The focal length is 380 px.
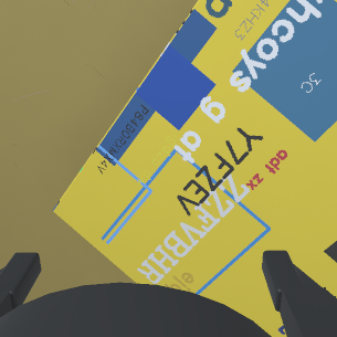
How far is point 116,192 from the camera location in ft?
0.653

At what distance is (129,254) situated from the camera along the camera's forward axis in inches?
8.27

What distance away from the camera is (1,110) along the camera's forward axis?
24.3 cm

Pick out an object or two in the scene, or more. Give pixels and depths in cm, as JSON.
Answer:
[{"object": "box", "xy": [324, 117], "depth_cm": 15.3}]

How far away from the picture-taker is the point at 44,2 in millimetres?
208

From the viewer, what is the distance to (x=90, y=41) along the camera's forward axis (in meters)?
0.208

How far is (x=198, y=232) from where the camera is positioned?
0.191 metres

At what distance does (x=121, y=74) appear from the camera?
20.8 cm

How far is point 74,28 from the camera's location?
0.208 metres
